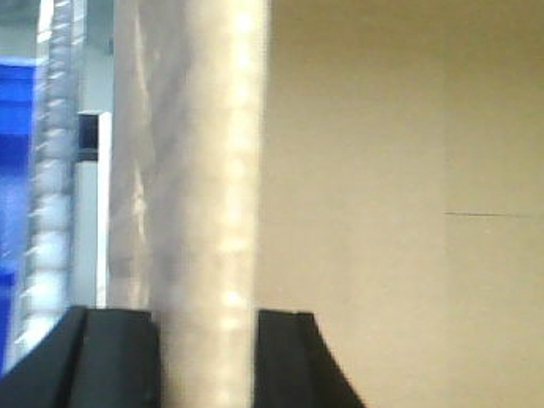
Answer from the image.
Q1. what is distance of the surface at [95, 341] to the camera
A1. Around 4.1in

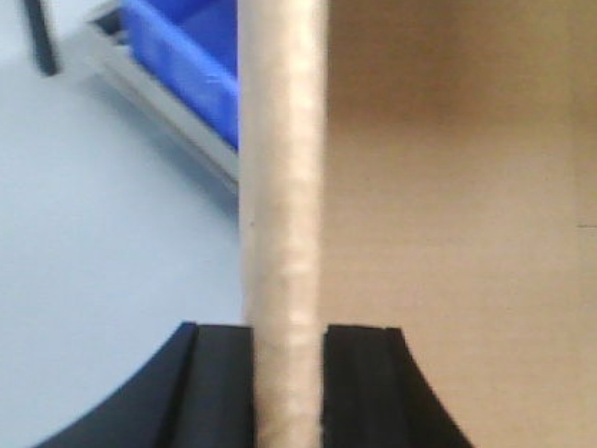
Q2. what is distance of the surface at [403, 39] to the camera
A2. Around 12.7in

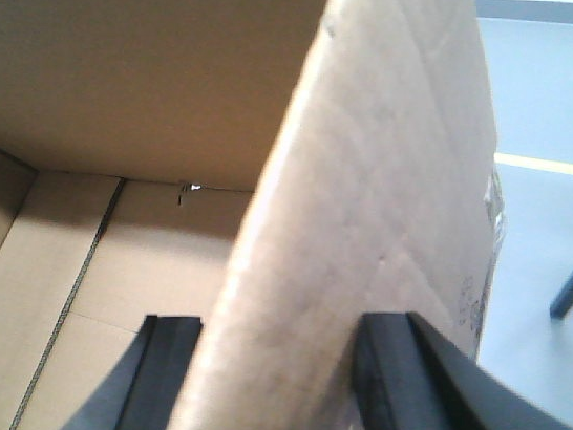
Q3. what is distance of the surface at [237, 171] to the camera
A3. Around 13.4in

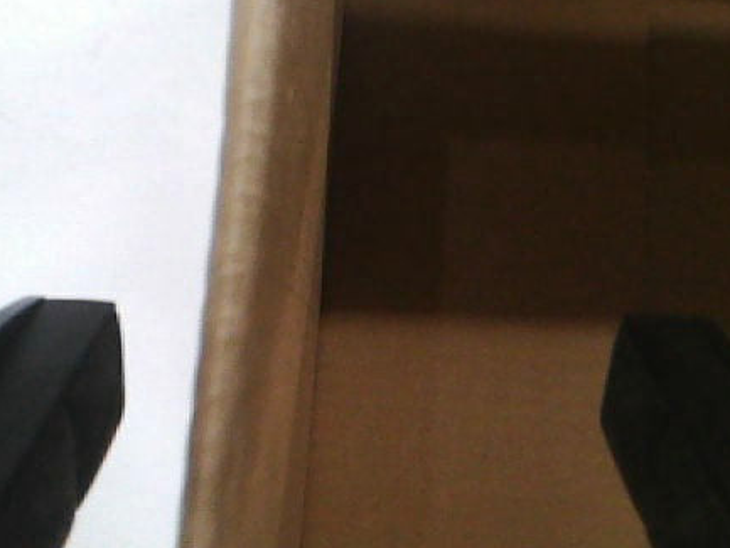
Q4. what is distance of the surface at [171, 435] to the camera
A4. Around 12.6in

